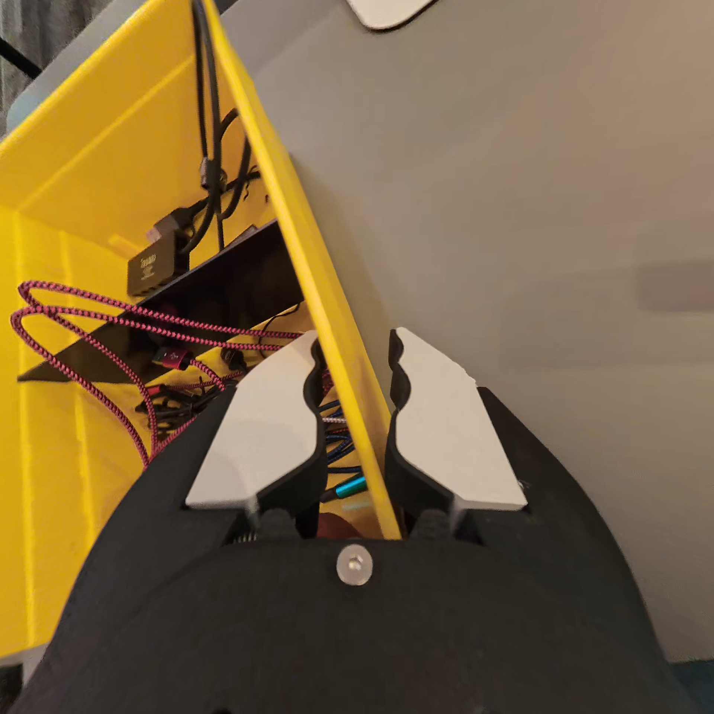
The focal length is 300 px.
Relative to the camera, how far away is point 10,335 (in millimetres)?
174

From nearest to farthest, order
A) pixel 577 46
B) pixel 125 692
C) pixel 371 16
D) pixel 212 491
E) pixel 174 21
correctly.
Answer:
pixel 125 692 < pixel 212 491 < pixel 174 21 < pixel 577 46 < pixel 371 16

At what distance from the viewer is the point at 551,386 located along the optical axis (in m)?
0.16

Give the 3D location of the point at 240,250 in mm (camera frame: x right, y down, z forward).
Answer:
(-55, -50, 142)

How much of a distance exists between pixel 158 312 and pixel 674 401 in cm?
25.8

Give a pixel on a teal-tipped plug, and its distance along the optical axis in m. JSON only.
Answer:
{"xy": [349, 488], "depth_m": 0.169}

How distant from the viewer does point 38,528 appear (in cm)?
15.2

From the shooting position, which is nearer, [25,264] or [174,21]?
[174,21]

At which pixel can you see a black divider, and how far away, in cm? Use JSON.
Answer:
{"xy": [216, 301], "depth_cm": 17.0}

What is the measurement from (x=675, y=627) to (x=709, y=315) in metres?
0.14

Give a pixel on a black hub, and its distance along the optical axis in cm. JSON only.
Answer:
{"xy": [151, 270], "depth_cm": 23.0}

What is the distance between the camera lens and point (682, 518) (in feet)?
0.44

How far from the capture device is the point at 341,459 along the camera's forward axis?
178 mm

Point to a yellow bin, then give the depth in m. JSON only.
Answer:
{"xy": [96, 155], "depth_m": 0.194}

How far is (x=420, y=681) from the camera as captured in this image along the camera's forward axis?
3.8cm

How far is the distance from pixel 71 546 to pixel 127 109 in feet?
0.82

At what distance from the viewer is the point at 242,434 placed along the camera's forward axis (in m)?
0.08

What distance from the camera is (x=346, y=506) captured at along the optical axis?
0.17 meters

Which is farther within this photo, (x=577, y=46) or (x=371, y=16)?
(x=371, y=16)

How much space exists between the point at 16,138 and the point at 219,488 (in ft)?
0.84

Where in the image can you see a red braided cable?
[96, 348]

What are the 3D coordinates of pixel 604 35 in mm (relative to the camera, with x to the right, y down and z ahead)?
(147, -192, 178)
